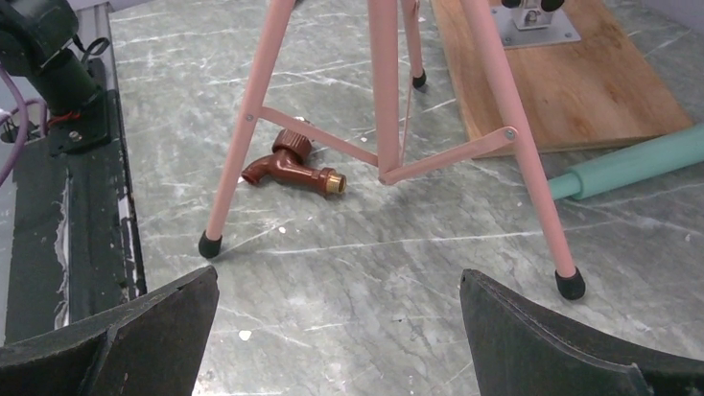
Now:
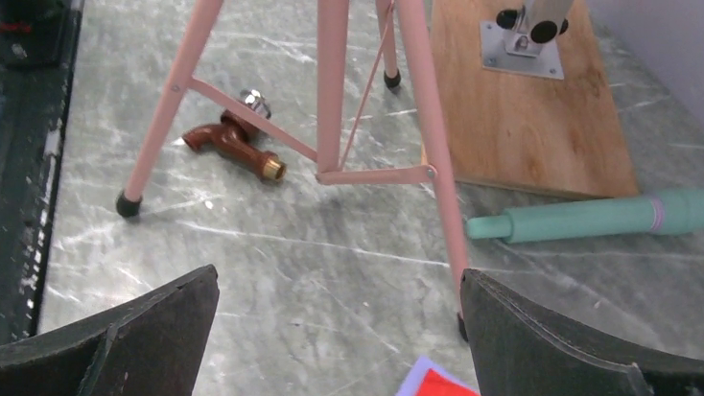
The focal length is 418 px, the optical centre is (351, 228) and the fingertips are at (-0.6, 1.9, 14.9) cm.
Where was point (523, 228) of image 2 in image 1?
[590, 182]
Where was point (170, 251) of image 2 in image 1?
[259, 280]
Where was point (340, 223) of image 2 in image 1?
[411, 219]
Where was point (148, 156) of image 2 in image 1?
[226, 193]
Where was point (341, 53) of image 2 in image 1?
[394, 52]
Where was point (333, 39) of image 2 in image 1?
[387, 40]
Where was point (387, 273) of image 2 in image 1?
[470, 254]
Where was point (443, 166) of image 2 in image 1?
[521, 125]
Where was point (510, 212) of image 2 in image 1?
[574, 169]
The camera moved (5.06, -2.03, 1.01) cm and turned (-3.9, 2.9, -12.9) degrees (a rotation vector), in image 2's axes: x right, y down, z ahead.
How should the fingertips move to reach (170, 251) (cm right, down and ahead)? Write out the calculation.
Match in image 1: (259, 280)
Lens distortion: small
Corrected for the turn = (259, 280) rotated by (3.9, -2.9, 12.9) degrees = (231, 228)
Disparity in x = 231 − 170 = 61 px
Pixels from centre = 231 − 351 = -120 px
Depth = (focal length × move right − pixels from centre × move ahead) ÷ disparity = (418 × 5.06 − (-120) × 1.01) ÷ 61 = (2115.08 − (-121.2)) ÷ 61 = 2236.28 ÷ 61 = 36.7 cm
Right of the camera ≈ -16.1 cm
Down from the camera ≈ 2.1 cm
Offset = (right, down, depth) − fingertips = (-16.1, 2.1, 36.7) − (-0.6, 1.9, 14.9) = (-15.5, 0.2, 21.8) cm
Between the fingers? no
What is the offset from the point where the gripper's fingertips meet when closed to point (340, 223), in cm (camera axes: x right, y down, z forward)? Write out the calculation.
Match in image 1: (411, 219)
Lens distortion: small
Corrected for the turn = (411, 219) rotated by (3.9, -2.9, 12.9) degrees = (394, 202)
Disparity in x = 394 − 340 = 54 px
Pixels from centre = 394 − 351 = 43 px
Depth = (focal length × move right − pixels from centre × move ahead) ÷ disparity = (418 × 5.06 − 43 × 1.01) ÷ 54 = (2115.08 − 43.43) ÷ 54 = 2071.65 ÷ 54 = 38.4 cm
Right of the camera = (x − centre x) × depth ÷ focal length = (340 − 351) × 38.4 ÷ 418 = -1.0 cm
Down from the camera = (y − centre y) × depth ÷ focal length = (223 − 228) × 38.4 ÷ 418 = -0.5 cm
Offset = (right, down, depth) − fingertips = (-1.0, -0.5, 38.4) − (-0.6, 1.9, 14.9) = (-0.4, -2.4, 23.5) cm
Between the fingers? no
